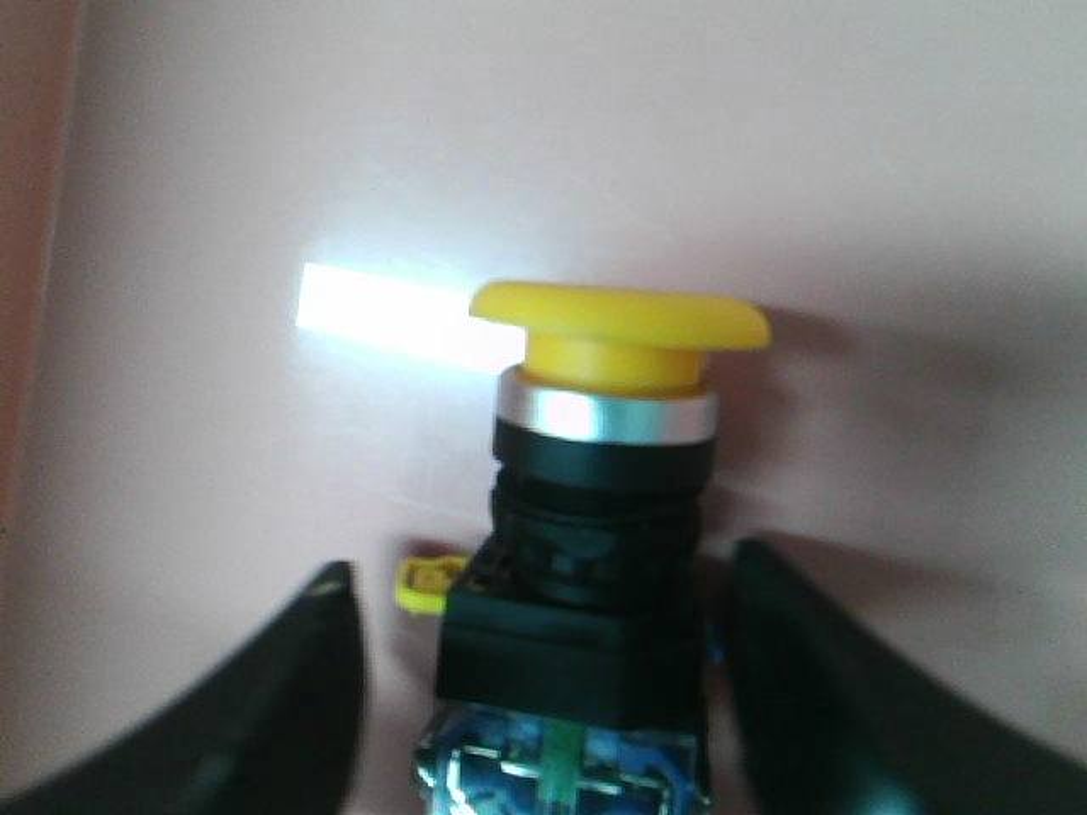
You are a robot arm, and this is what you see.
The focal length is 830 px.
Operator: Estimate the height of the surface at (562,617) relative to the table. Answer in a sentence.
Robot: The surface at (562,617) is 3.9 cm above the table.
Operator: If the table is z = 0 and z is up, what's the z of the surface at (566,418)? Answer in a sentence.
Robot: The surface at (566,418) is 3.8 cm above the table.
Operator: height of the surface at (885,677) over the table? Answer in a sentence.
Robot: Relative to the table, the height of the surface at (885,677) is 5.3 cm.
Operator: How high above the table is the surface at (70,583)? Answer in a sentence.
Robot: The surface at (70,583) is 0.0 cm above the table.
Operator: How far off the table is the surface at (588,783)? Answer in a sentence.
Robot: Relative to the table, the height of the surface at (588,783) is 3.4 cm.
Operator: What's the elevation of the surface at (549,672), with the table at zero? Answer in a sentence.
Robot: Relative to the table, the height of the surface at (549,672) is 3.8 cm.
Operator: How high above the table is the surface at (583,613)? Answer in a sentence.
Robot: Relative to the table, the height of the surface at (583,613) is 3.9 cm.
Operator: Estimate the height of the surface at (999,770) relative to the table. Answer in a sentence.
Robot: Relative to the table, the height of the surface at (999,770) is 6.7 cm.
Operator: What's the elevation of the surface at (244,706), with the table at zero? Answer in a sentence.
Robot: Relative to the table, the height of the surface at (244,706) is 6.1 cm.
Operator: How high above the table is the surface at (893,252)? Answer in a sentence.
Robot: Measured up from the table, the surface at (893,252) is at 0.0 cm.
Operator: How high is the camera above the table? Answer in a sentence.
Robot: The lens's height over the table is 13.4 cm.
